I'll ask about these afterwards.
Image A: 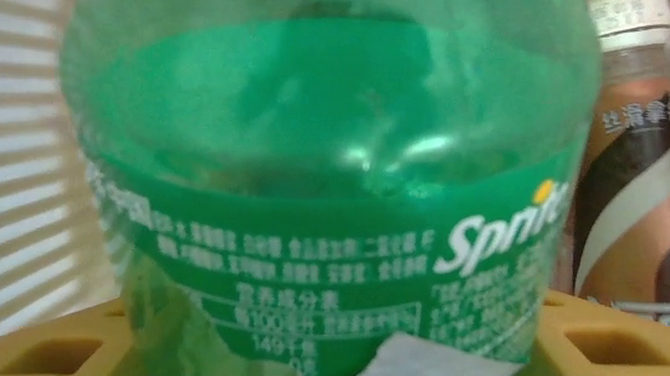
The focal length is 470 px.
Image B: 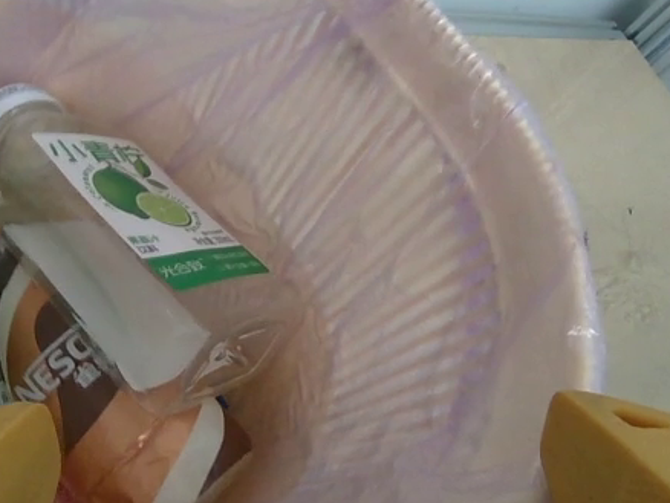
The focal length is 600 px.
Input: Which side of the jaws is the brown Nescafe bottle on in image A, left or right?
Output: Right.
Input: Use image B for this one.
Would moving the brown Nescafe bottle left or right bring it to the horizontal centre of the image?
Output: Right.
